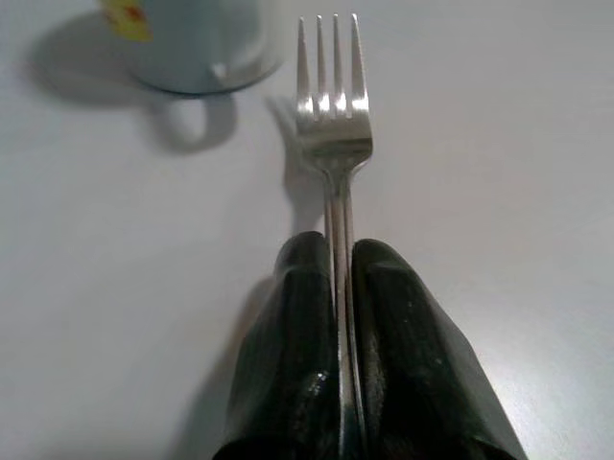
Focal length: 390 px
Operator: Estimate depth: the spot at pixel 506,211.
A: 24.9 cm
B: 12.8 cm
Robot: B: 12.8 cm
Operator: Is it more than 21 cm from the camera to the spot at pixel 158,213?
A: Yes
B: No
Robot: B: No
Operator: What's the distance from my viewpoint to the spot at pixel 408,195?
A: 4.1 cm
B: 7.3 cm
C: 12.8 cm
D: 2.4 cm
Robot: C: 12.8 cm
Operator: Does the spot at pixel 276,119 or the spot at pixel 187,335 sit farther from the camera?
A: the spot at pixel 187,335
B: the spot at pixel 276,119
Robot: B: the spot at pixel 276,119
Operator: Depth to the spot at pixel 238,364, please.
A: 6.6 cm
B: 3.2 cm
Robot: A: 6.6 cm
